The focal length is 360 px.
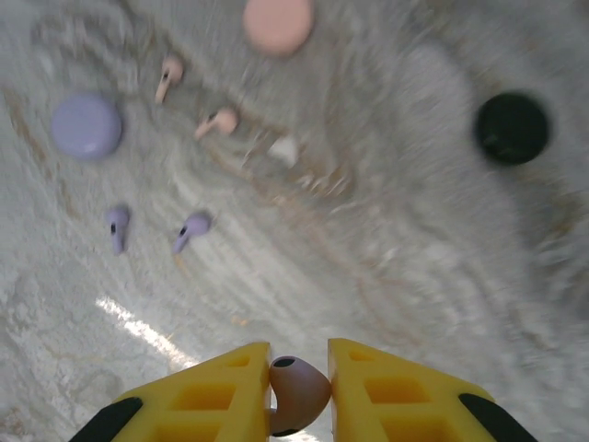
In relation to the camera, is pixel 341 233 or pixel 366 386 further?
pixel 341 233

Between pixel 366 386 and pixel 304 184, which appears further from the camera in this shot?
pixel 304 184

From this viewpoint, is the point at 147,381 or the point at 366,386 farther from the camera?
the point at 147,381

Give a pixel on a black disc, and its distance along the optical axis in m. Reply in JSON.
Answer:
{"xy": [512, 127], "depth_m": 0.233}

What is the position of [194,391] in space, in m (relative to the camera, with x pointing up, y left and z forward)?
(-0.034, 0.020, 0.071)

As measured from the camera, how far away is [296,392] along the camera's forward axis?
0.278 ft

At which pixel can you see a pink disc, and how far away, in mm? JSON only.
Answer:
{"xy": [278, 23], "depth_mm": 249}

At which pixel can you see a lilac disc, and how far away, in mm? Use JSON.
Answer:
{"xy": [86, 126], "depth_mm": 254}

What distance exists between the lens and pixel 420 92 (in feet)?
0.845

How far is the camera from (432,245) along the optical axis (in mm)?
249

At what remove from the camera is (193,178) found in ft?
0.866

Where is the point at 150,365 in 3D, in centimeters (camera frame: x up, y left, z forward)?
(-10.3, 10.4, 25.7)

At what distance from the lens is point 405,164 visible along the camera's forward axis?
0.255 meters

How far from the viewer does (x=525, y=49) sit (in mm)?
255

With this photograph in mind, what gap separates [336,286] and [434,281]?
68mm

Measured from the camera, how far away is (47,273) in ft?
0.875

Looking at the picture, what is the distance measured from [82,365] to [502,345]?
11.69 inches

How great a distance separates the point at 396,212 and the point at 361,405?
204mm

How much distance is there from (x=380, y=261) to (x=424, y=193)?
5.7 cm

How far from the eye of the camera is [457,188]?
251 mm
